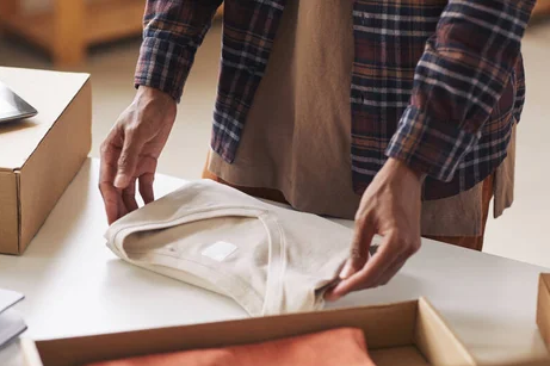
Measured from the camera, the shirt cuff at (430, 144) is 1.82 m away.
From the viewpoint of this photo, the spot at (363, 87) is 2.00 m away.
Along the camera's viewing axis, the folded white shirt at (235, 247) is 1.85 m out.
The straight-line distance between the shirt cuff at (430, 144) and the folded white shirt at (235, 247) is 0.27 m.
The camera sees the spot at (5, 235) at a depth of 1.93 m.
